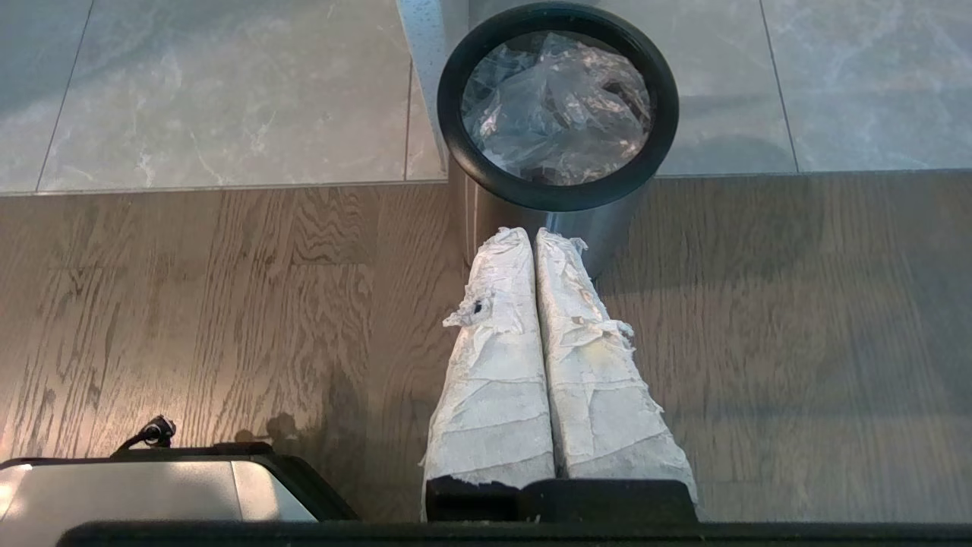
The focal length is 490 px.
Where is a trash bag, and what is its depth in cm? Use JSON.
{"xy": [555, 97], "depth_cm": 46.1}
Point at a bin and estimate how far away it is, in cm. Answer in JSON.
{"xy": [585, 211], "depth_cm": 40.6}
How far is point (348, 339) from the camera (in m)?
0.712
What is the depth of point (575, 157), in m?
0.442
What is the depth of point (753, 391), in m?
0.679
